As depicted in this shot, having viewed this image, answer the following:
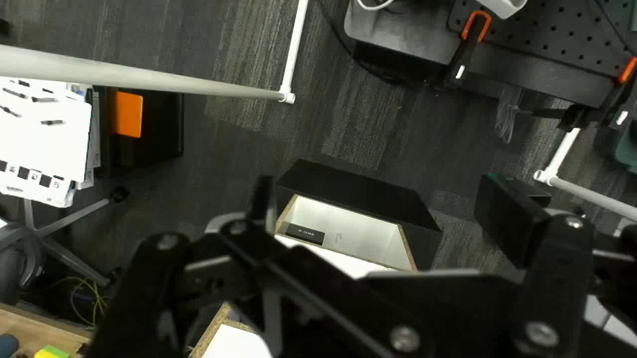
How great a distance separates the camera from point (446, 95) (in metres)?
1.480

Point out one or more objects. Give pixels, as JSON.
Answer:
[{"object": "black pegboard table", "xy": [552, 44]}]

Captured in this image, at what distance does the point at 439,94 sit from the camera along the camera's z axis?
1.483 m
